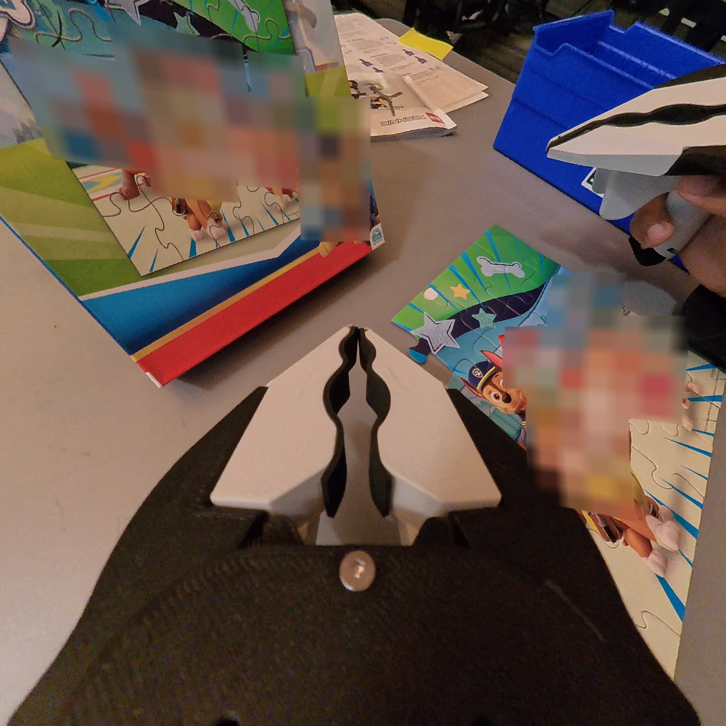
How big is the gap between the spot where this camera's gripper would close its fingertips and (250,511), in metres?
0.103

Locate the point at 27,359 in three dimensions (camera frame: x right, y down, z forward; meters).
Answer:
(-0.191, -0.002, 0.174)

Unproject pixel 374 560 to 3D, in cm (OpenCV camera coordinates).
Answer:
(0.2, 3.4, 5.2)

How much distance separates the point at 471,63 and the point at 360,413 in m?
0.641

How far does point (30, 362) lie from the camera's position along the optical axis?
0.568ft

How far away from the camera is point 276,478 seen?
6.9 centimetres

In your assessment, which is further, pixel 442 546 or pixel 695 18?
pixel 695 18

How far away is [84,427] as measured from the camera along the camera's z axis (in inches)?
6.39

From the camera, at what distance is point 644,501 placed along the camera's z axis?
0.192 meters

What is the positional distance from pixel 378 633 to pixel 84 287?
159 millimetres

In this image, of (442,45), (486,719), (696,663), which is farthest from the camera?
(442,45)

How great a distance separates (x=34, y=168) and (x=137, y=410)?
114 millimetres

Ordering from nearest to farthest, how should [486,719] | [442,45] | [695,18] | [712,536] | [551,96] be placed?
[486,719], [712,536], [551,96], [442,45], [695,18]

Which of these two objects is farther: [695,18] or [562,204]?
[695,18]

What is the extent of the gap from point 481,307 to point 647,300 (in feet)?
0.574

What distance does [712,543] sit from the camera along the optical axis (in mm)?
186

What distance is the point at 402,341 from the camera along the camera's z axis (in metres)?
0.222

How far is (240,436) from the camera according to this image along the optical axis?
79mm

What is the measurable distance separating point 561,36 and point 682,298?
0.307 meters

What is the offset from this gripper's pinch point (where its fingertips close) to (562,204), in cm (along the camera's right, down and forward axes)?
(22.6, -16.4, 19.1)

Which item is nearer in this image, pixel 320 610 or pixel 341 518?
pixel 320 610

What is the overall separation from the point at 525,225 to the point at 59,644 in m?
0.432

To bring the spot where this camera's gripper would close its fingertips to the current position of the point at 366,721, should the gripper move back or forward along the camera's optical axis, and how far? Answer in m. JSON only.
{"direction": "back", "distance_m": 0.116}

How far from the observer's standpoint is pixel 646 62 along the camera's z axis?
380 millimetres

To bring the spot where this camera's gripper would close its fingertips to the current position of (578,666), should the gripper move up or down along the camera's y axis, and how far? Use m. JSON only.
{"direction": "down", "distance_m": 0.055}

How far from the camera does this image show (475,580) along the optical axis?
0.049 metres

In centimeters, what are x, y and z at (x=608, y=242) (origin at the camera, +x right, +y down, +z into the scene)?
(26.1, -12.8, 32.3)
